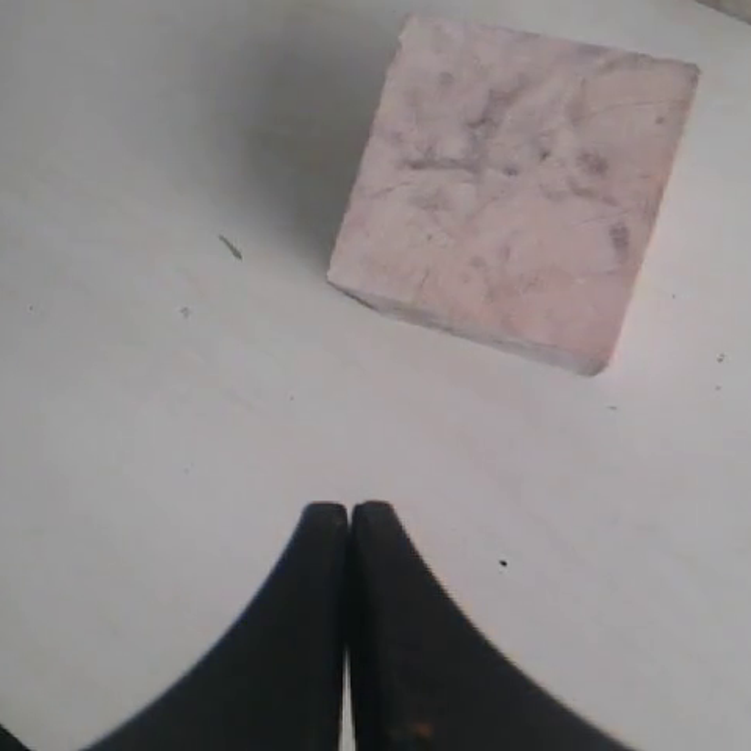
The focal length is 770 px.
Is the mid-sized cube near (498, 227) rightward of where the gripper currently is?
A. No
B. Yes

B

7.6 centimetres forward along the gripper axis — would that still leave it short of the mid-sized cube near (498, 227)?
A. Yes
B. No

A

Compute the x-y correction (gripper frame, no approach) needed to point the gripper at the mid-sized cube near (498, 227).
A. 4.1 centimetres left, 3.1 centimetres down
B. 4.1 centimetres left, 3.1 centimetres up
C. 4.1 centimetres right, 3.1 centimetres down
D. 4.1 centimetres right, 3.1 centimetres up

D

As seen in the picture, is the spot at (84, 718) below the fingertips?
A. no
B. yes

B

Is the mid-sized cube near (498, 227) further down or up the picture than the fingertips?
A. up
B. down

A

